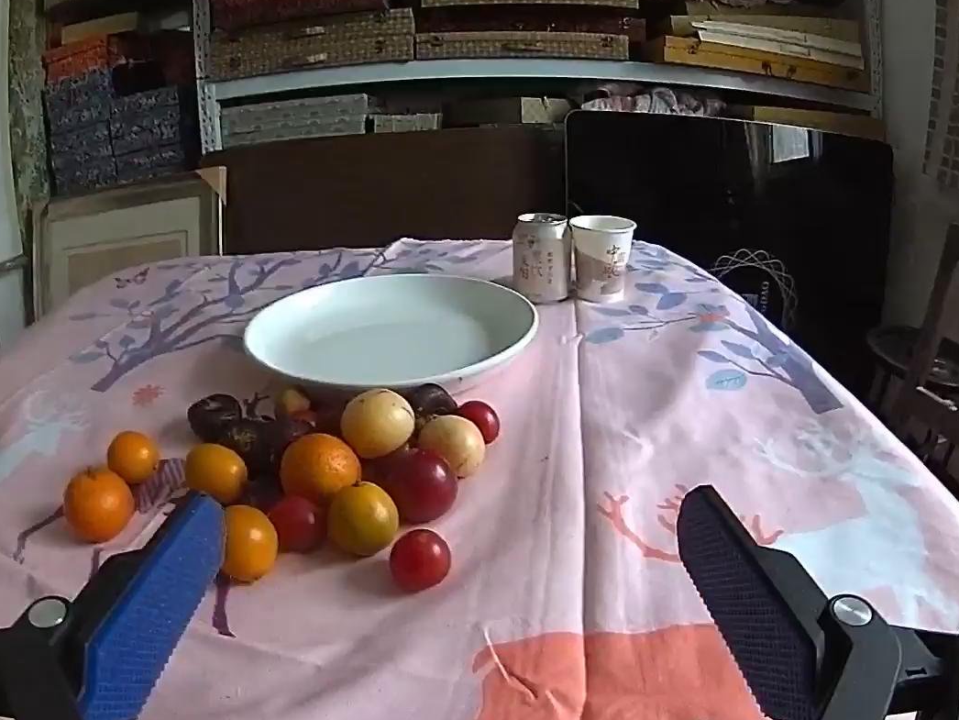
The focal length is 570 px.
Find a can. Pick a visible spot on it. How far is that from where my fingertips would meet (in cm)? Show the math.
Where the fingertips would meet: pixel (459, 490), depth ≈ 12.9 cm
Can: pixel (539, 241), depth ≈ 58.3 cm
Forward = object depth − fingertip depth = 58.3 − 12.9 = 45.4 cm
Right of the fingertips ≈ 8.8 cm
Down from the fingertips ≈ -13.4 cm
Distance = √(forward² + right² + down²) = √(45.4² + 8.8² + (-13.4)²) = 48.1 cm
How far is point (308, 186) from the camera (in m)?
1.348
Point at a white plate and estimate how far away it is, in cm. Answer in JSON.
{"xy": [406, 327], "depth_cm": 54.1}
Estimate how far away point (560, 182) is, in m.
1.327
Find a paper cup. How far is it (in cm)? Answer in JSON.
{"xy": [600, 237], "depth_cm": 56.7}
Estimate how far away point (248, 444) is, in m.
0.341
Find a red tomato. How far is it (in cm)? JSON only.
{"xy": [300, 522], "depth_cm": 27.6}
